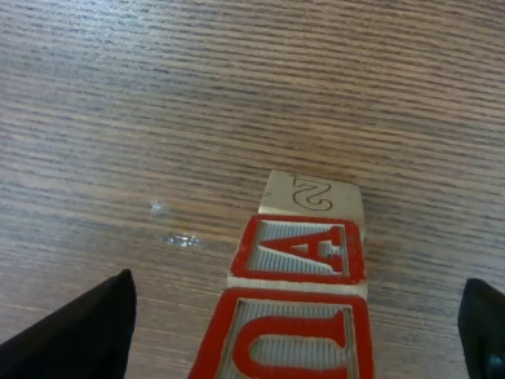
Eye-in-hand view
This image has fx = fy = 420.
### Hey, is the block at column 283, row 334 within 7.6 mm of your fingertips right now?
no

